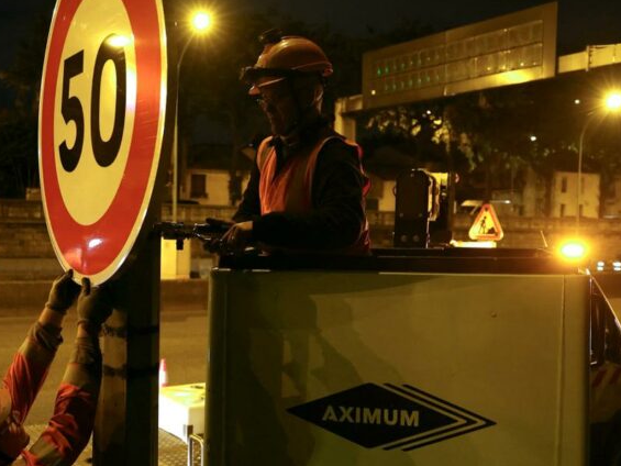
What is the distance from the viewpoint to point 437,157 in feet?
221

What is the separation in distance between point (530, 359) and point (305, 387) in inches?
23.5

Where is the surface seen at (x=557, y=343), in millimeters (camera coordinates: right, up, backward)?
(638, -288, -2173)

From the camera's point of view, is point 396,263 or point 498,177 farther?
point 498,177

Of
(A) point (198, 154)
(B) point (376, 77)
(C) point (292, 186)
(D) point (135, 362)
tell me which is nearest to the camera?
(D) point (135, 362)

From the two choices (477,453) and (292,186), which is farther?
(292,186)

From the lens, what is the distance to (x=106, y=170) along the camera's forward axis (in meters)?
1.98

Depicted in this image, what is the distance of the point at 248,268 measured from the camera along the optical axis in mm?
2328

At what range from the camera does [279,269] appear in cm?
231

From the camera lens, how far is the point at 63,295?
7.42ft

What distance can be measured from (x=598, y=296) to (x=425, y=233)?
93.0 inches

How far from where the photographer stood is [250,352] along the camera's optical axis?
228cm

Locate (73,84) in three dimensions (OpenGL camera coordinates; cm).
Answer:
(-65, 41, -222)

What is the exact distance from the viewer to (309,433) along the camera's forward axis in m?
2.25

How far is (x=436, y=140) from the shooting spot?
47.7m

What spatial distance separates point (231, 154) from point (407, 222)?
6374cm

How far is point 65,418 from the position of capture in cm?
221

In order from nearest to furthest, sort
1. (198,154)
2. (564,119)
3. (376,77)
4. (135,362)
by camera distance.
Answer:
(135,362) → (376,77) → (564,119) → (198,154)

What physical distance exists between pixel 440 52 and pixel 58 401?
16922 millimetres

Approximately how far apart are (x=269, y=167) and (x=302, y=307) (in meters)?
0.76

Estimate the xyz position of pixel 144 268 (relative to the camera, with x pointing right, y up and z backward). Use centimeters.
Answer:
(-43, -9, -210)

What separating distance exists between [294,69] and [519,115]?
1772 inches
